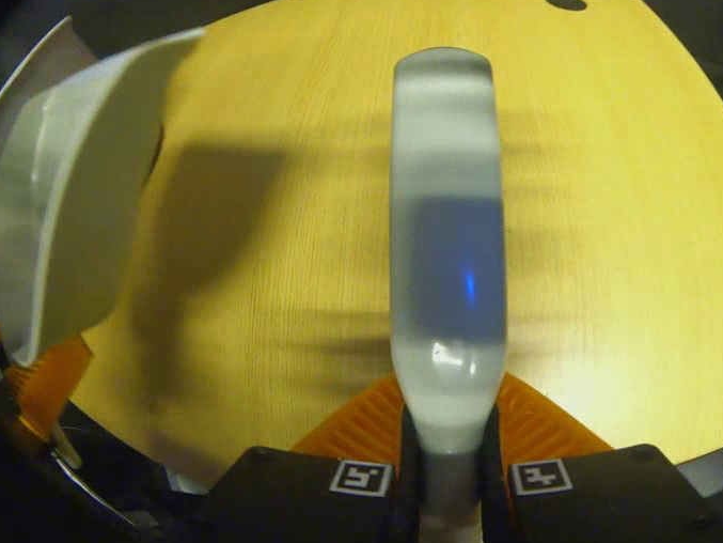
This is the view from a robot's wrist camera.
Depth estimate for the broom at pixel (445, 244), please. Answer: approx. 9.7 cm
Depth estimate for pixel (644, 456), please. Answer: approx. 5.3 cm
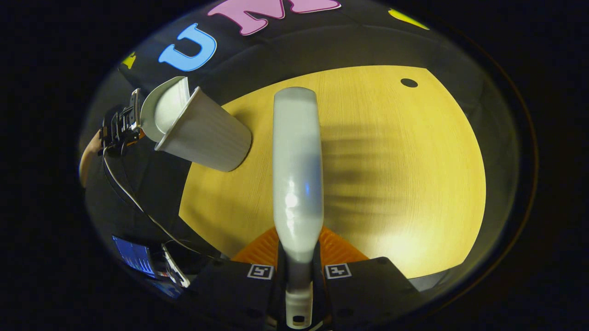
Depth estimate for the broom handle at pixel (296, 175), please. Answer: approx. 9.7 cm
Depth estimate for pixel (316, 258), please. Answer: approx. 8.4 cm
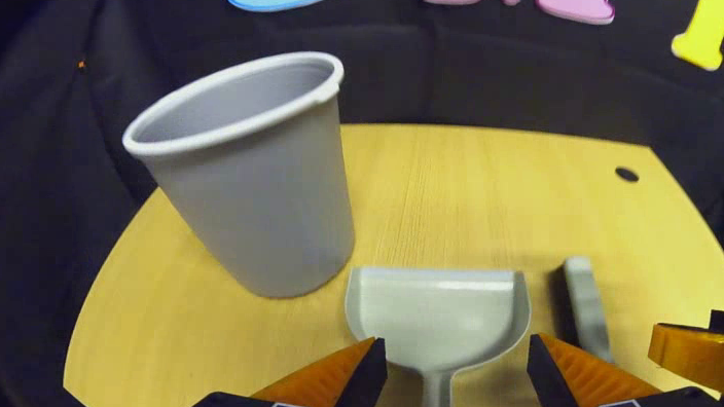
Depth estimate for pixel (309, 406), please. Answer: approx. 8.6 cm
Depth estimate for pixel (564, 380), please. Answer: approx. 8.2 cm
